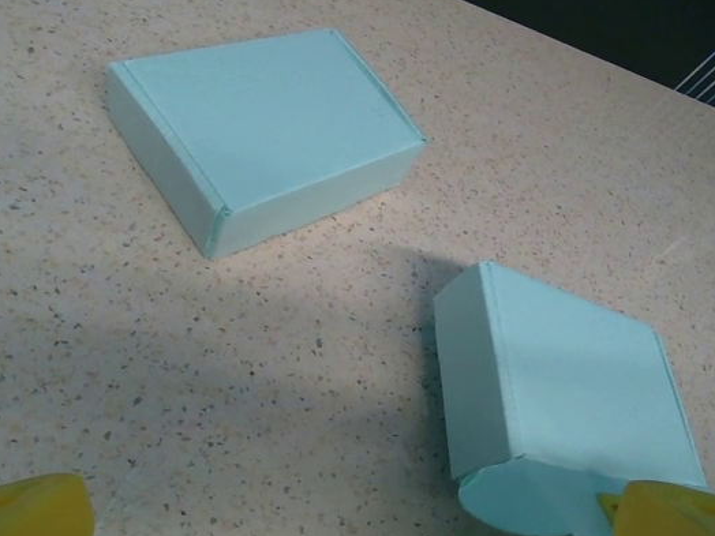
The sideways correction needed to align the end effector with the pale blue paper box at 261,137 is 5.0 cm left.
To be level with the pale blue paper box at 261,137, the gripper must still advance 22.2 cm.
